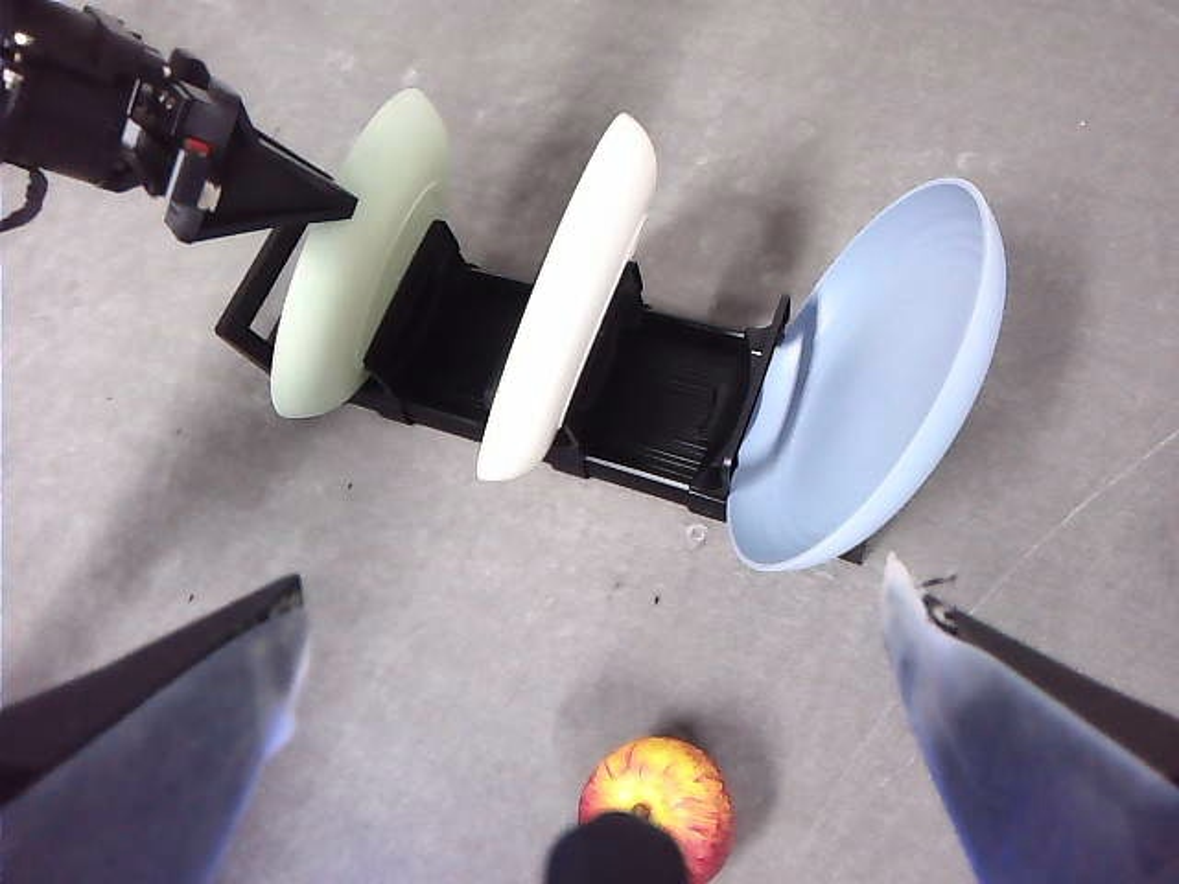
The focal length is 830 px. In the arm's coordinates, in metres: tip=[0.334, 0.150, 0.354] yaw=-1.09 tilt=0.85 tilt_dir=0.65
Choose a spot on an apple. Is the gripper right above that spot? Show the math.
Apple: pixel (654, 794)
Spot straight below the gripper: (719, 773)
Error right in the image: about 0.010 m (measured parallel to the ground, though from here the point appears left of the landing spot)
Error up in the image: about -0.030 m
Image right, in the arm's axes = (cos(yaw), sin(yaw)) = (cos(-1.09), sin(-1.09)) = (0.462, -0.887)
Image up, in the arm's axes = (-sin(yaw), cos(yaw)) = (0.887, 0.462)
Move = error right * image right + error up * image up = 0.010 * (0.462, -0.887) + (-0.030) * (0.887, 0.462) = (-0.022, -0.023) m
New position = tip + move = (0.334, 0.150) + (-0.022, -0.023) = (0.312, 0.127) m
Distance to move = sqrt((-0.022)^2 + (-0.023)^2) = 0.032 m
Lined up (within 0.02 m)? 0.032 >= 0.02, so no
